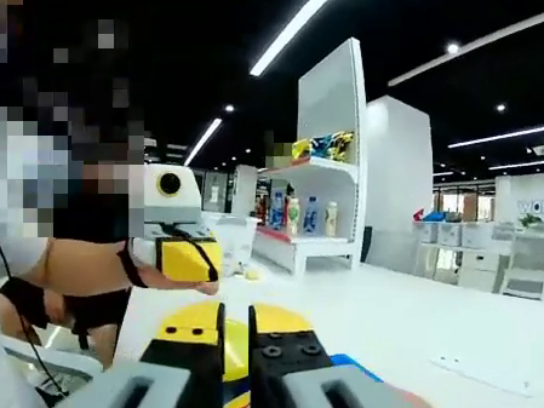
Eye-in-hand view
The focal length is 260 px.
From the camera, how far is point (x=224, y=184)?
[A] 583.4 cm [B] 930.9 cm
[A]
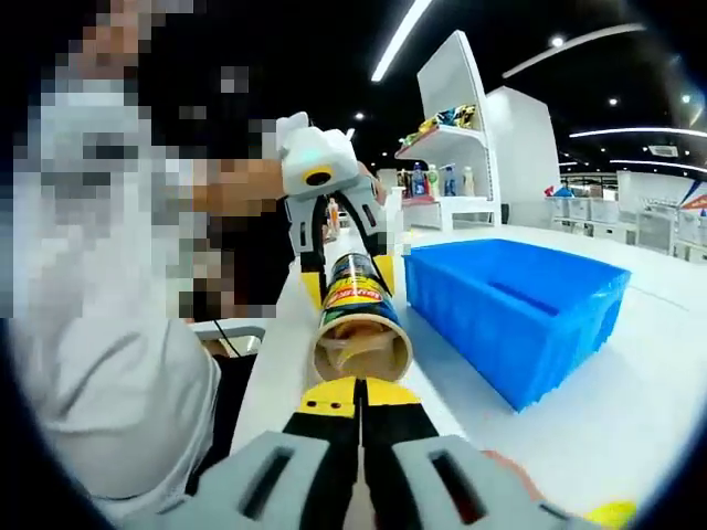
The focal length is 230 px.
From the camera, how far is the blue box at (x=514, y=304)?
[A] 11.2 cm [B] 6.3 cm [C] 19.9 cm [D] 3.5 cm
[A]
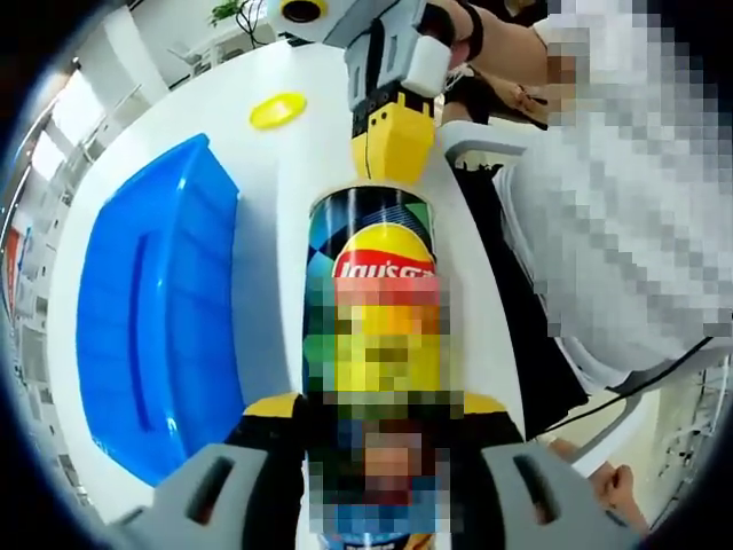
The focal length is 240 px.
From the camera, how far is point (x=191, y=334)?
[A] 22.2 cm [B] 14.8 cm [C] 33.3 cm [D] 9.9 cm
[D]
